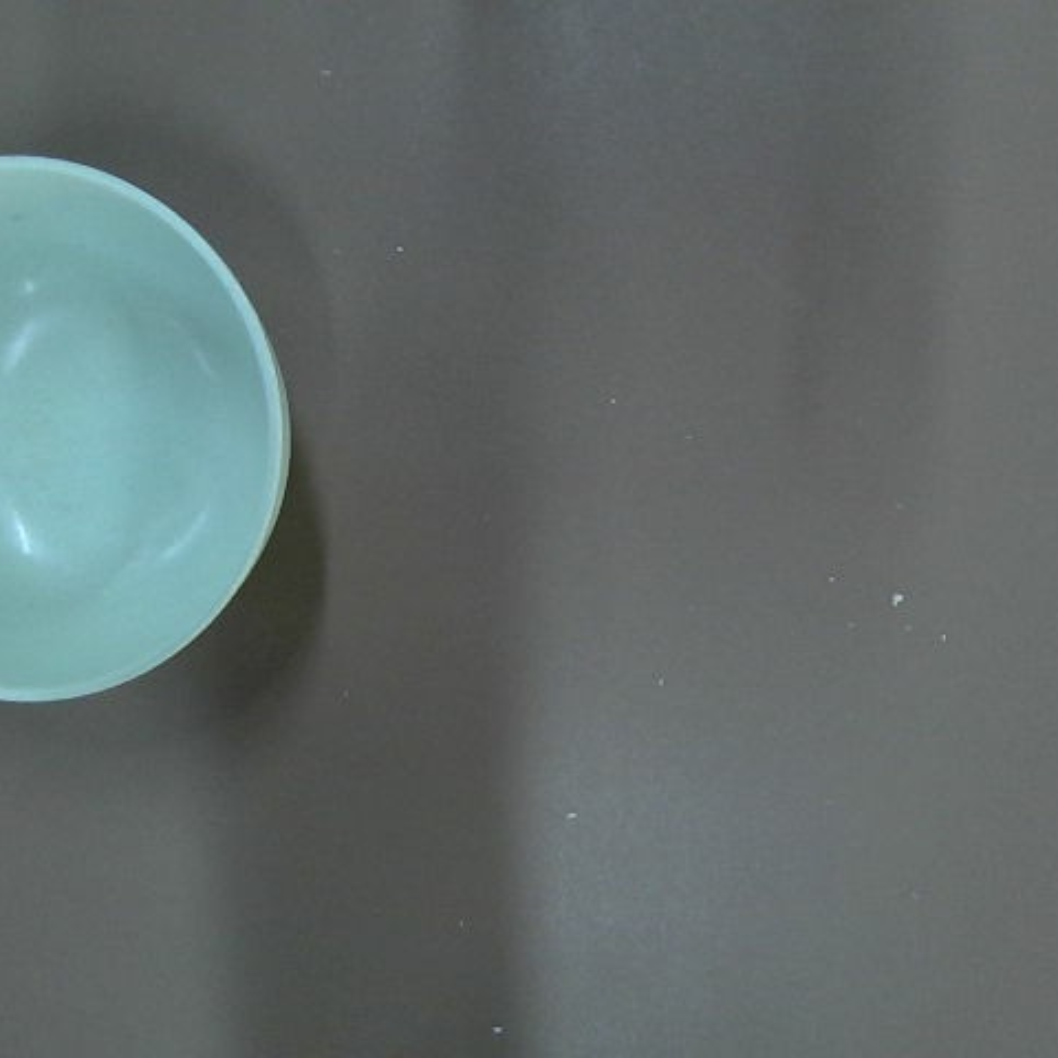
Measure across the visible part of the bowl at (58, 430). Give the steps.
Actual size ≈ 13.4 cm
Opposite edges: (56, 159), (56, 697)
Apparent size = 697 - 159 = 538 px
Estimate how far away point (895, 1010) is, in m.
0.301
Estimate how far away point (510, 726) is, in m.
0.304
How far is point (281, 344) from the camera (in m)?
0.303
